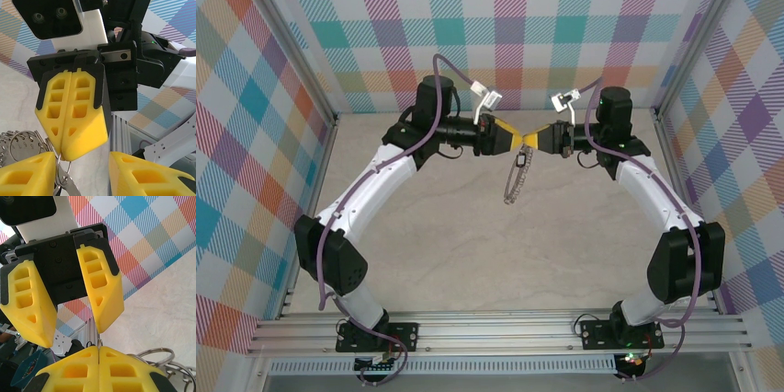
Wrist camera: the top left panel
### Please report the distance between the lens and the surface at (11, 19). (Unit: centimetres) Round it.
~59 cm

### Between the surface at (180, 108) and the surface at (161, 82), what's the distance in centimetres? Round it.
~59 cm

### How far back from the lens is the surface at (38, 41) in centimetres? Round it.
~64 cm

### Along the viewing direction, how far away is the surface at (87, 185) in centimetres? Round it.
~48 cm

### What is the direct line distance between the surface at (43, 119) and the surface at (87, 185) in centimetres? Round it.
~44 cm

### Less than 20 cm from the camera: is that where the surface at (161, 82) is? Yes or no?
no

